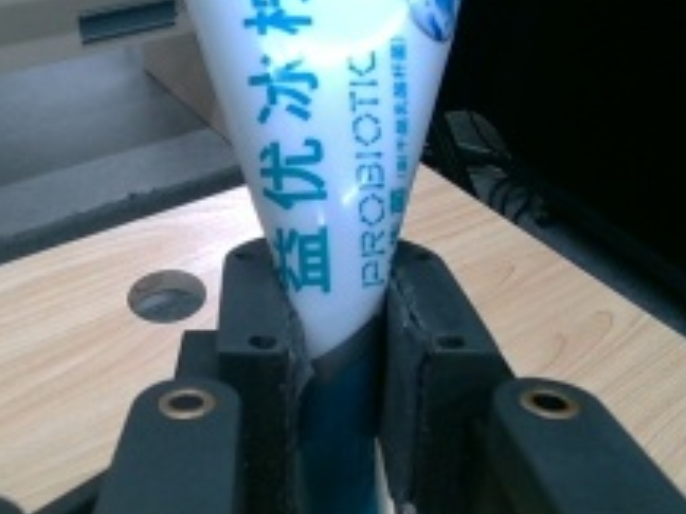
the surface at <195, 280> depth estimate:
44.0 cm.
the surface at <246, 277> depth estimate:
9.3 cm.
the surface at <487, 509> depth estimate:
7.9 cm.
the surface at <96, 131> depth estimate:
171.8 cm.
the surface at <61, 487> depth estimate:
31.5 cm.
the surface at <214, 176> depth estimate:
159.7 cm.
